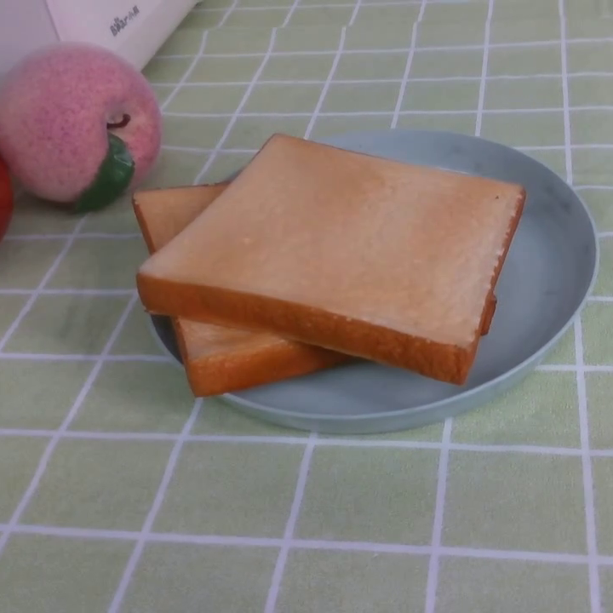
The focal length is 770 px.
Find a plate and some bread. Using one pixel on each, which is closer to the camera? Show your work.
Plate: at (545, 272), depth ~ 32.7 cm
Bread: at (340, 248), depth ~ 28.8 cm
Depths: 28.8 < 32.7
Closer to the camera: bread
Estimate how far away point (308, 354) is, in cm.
27.5
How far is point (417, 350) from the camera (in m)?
0.25
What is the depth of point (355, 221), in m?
0.30
